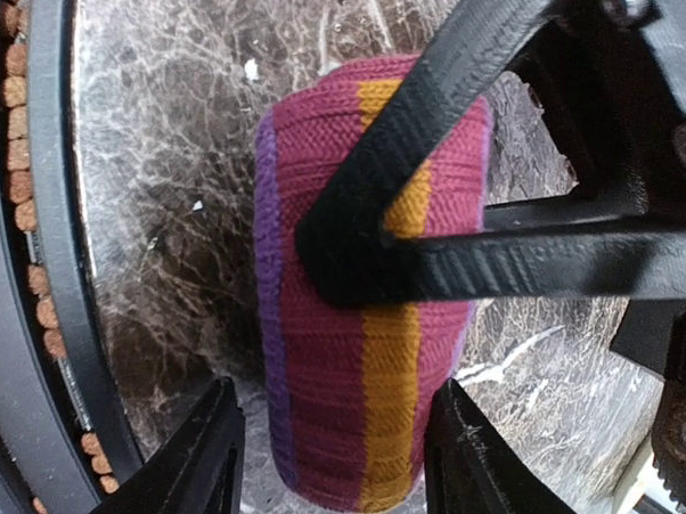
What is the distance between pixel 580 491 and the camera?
280 millimetres

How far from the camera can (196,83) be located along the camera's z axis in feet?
0.25

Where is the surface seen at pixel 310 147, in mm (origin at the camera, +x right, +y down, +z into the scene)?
(-5, -19, 65)

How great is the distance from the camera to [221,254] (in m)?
0.09

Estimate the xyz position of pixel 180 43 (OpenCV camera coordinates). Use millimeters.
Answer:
(-36, -48, 73)

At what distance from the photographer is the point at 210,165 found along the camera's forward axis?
83mm

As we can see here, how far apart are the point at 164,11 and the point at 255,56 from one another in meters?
0.02

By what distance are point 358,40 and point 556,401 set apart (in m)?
0.20

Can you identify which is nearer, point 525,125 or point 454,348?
point 454,348

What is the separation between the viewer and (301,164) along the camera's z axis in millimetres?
66

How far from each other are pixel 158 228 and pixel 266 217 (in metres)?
0.03

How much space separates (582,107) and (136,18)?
3.92 inches

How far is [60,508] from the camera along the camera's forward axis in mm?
82

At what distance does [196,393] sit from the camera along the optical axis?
0.10 m

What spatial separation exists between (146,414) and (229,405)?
0.04 metres

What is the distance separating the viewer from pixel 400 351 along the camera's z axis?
65mm

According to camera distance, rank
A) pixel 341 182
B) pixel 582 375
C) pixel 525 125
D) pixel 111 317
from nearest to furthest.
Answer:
pixel 341 182, pixel 111 317, pixel 525 125, pixel 582 375

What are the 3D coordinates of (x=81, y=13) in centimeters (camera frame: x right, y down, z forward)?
(-5.7, -5.4, 6.1)

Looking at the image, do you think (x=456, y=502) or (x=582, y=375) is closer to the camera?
(x=456, y=502)

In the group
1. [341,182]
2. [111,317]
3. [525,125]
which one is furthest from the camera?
[525,125]

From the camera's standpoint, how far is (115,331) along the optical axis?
0.269 feet

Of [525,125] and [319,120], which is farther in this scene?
[525,125]
